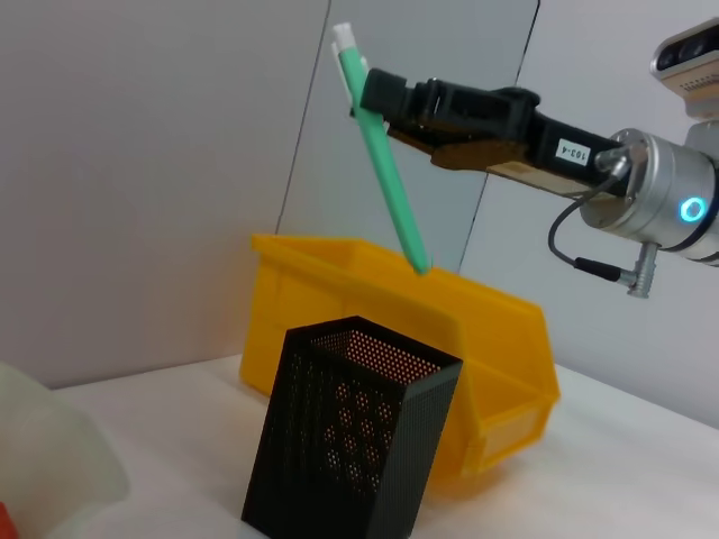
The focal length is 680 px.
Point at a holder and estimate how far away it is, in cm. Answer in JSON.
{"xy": [348, 438], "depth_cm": 32.8}
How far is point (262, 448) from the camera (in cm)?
34.8
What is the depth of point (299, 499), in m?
0.343
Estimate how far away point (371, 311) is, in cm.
45.5
